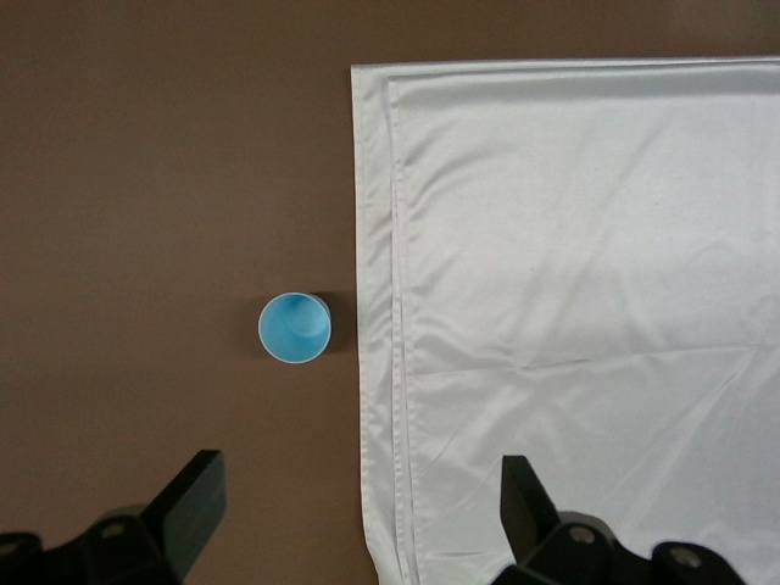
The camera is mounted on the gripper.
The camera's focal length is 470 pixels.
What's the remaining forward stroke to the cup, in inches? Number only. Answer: 16.5
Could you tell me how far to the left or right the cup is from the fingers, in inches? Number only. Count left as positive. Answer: 4.4
